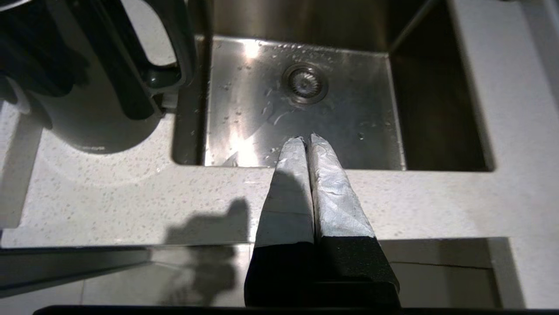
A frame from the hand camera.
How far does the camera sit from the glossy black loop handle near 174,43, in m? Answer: approximately 0.250 meters
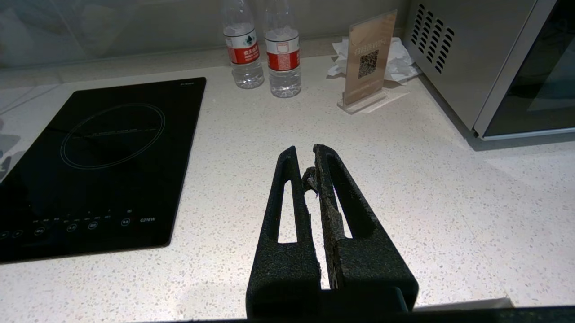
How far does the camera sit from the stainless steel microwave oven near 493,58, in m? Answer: approximately 0.401 meters
